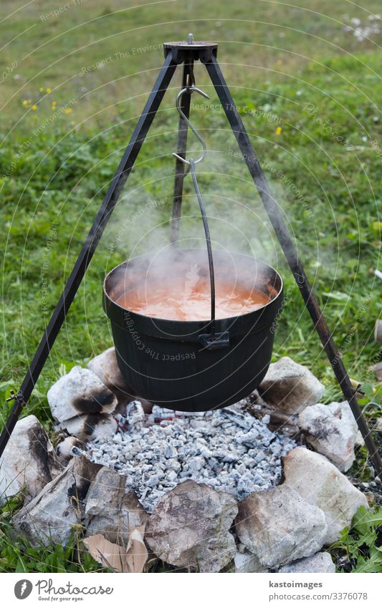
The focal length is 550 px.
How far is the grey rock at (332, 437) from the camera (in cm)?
246.7
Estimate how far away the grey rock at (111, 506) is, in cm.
211.9
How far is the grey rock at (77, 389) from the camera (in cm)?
260.4
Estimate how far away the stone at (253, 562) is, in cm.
203.7
